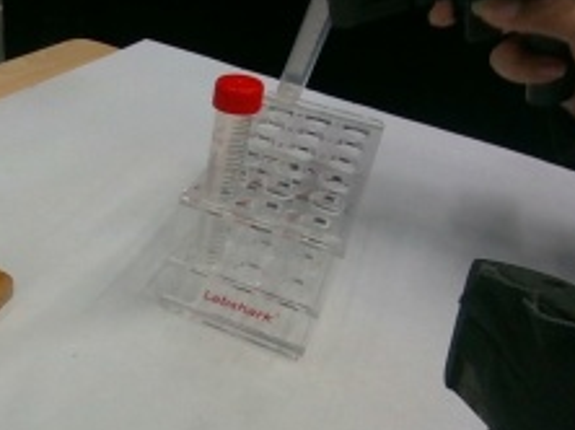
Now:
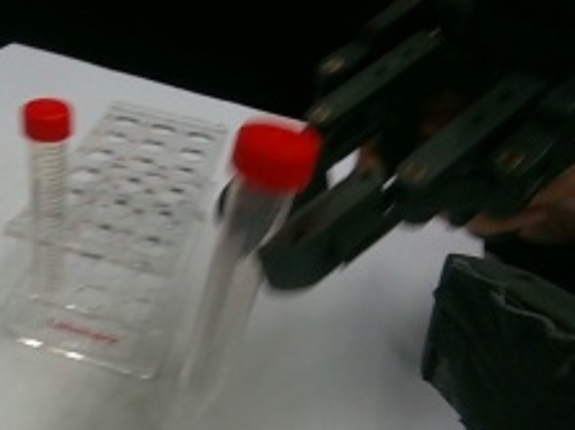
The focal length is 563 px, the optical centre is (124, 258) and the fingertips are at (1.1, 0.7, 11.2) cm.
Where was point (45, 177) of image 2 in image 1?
[225, 150]
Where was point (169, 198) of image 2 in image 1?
[330, 184]
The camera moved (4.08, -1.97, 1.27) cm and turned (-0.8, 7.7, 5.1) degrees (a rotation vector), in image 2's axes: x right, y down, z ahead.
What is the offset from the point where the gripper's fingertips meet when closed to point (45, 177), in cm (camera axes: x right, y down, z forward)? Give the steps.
Same point in image 1: (225, 150)
Lens distortion: small
With the camera's turn undone = (225, 150) rotated by (0.8, -7.7, -5.1) degrees = (138, 138)
Disparity in x = 138 - 45 = 93 px
Pixels from centre = 138 - 124 = 14 px
Depth = (focal length · move right - pixels from centre · move ahead) / disparity = (563 · 4.08 - 14 · 1.27) / 93 = (2297.04 - 17.78) / 93 = 2279.26 / 93 = 24.5 cm
Right of the camera = (x - centre x) · depth / focal length = (45 - 124) · 24.5 / 563 = -3.4 cm
Down from the camera = (y - centre y) · depth / focal length = (177 - 258) · 24.5 / 563 = -3.5 cm
Offset = (right, down, depth) - fingertips = (-3.4, -3.5, 24.5) - (1.1, 0.7, 11.2) = (-4.5, -4.2, 13.3) cm
If I closed now, would that point be between the fingertips? no
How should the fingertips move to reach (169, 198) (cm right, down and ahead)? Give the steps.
Same point in image 1: (330, 184)
Lens distortion: small
With the camera's turn undone = (330, 184) rotated by (0.8, -7.7, -5.1) degrees = (241, 165)
Disparity in x = 241 - 169 = 72 px
Pixels from centre = 241 - 124 = 117 px
Depth = (focal length · move right - pixels from centre · move ahead) / disparity = (563 · 4.08 - 117 · 1.27) / 72 = (2297.04 - 148.59) / 72 = 2148.45 / 72 = 29.8 cm
Right of the camera = (x - centre x) · depth / focal length = (169 - 124) · 29.8 / 563 = 2.4 cm
Down from the camera = (y - centre y) · depth / focal length = (198 - 258) · 29.8 / 563 = -3.2 cm
Offset = (right, down, depth) - fingertips = (2.4, -3.2, 29.8) - (1.1, 0.7, 11.2) = (1.3, -3.9, 18.6) cm
If I closed now, would that point be between the fingertips? no
